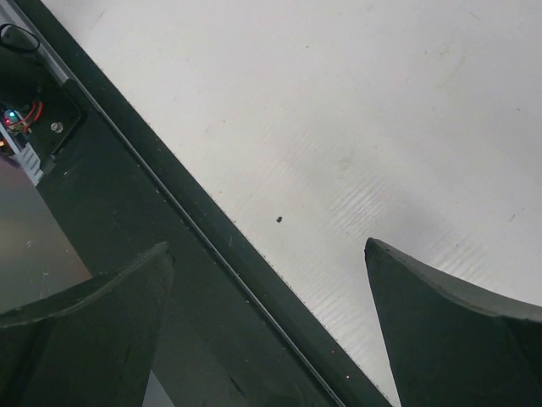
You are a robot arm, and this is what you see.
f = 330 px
the point at (x=461, y=394) distance to camera - 7.7 cm
camera-to-point at (x=19, y=22) distance - 46.1 cm
the point at (x=100, y=108) camera range - 39.7 cm
the point at (x=206, y=125) to the point at (x=90, y=382) depth separation - 25.9 cm
sensor-to-point at (x=30, y=87) distance - 40.2 cm
the point at (x=184, y=164) z-depth - 34.6 cm
